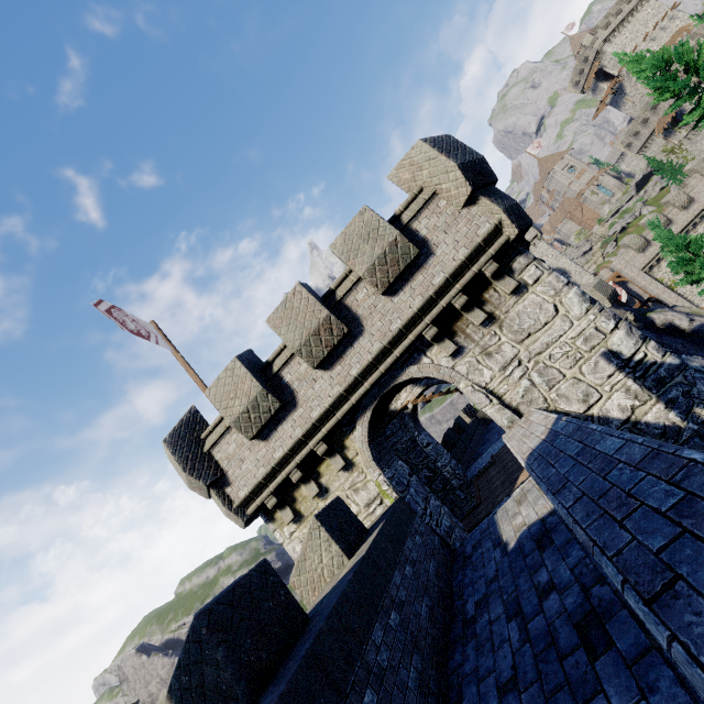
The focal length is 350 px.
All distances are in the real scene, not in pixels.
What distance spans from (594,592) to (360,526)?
14.6 ft

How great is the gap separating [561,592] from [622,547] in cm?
258

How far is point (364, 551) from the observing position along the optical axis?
556cm

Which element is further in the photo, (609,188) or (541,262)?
(609,188)

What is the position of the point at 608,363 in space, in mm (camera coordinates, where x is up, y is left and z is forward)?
(-248, -5513, 7555)

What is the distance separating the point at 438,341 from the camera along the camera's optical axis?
8555 millimetres

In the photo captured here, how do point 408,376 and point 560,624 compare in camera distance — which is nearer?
point 560,624

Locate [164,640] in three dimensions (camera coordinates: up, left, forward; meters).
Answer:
(-60.91, 39.56, 74.25)

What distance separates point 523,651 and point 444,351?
5.69 metres

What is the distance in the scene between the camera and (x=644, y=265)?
3878 cm

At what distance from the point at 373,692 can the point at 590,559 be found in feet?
9.33

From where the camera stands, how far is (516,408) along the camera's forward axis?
8.01 m

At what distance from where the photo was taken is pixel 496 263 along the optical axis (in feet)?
27.7

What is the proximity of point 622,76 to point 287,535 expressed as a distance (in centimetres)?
8858

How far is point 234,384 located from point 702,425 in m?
10.2

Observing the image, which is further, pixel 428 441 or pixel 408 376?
pixel 428 441

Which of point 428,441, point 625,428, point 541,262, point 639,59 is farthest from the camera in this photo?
point 639,59

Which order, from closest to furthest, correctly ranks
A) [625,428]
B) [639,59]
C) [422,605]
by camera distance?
[422,605]
[625,428]
[639,59]

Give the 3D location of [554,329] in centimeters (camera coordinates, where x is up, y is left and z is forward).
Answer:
(51, -457, 793)

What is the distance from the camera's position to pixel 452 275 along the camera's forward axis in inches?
325

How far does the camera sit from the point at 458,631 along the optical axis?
5.20 metres

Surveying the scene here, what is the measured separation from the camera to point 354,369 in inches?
345

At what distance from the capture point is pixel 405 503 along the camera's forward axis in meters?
8.28
